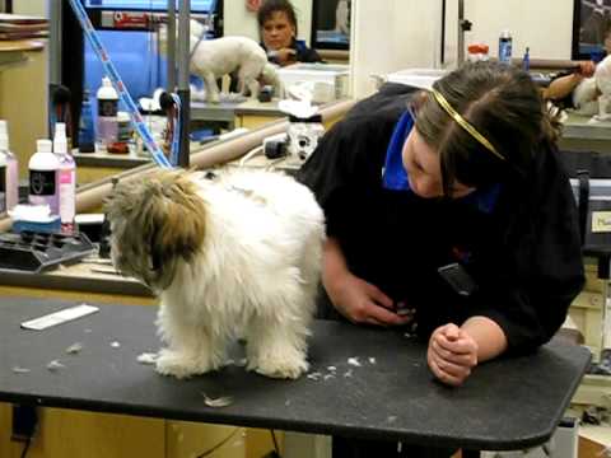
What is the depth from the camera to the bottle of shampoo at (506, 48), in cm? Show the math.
Edges: (505, 31), (505, 62)
Physical span parallel to the image plane: about 14.3 cm
Apparent span = 62 - 31 = 31 px
Focal length: about 1080 px
Distance = focal length * physical span / apparent span = 1080 * 14.3 / 31 = 498.2 cm
